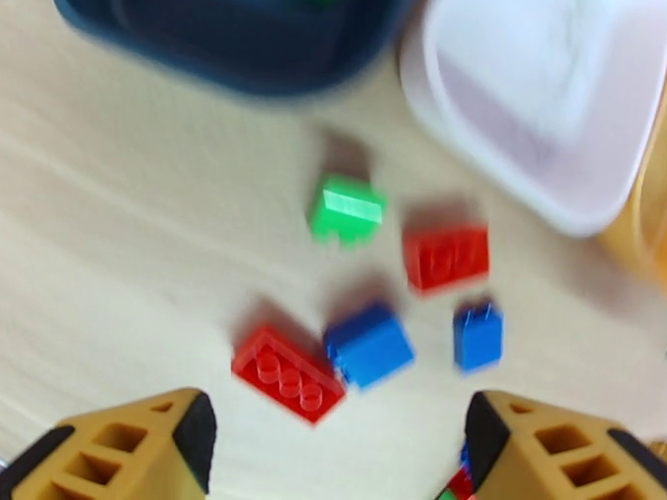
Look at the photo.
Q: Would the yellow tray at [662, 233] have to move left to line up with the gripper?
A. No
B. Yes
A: B
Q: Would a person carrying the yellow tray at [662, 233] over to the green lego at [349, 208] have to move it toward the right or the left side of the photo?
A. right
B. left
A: B
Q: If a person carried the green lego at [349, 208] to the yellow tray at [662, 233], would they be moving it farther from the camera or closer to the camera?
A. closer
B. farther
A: B
